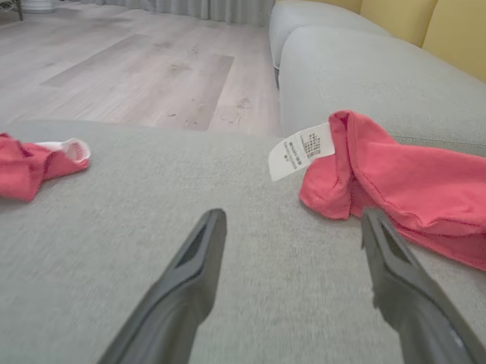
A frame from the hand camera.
<question>Tell me the width of the tag near (308, 145) in the real world.</question>
<answer>2.5 cm</answer>
<question>What's the camera depth reading for the tag near (308, 145)?</question>
<answer>25.5 cm</answer>
<question>How far into the scene is the grey seat cushion near (362, 72), counting from the camera?</question>
<answer>79.0 cm</answer>
<question>Give me the longest visible dimension of the tag near (308, 145).</question>
<answer>5.1 cm</answer>
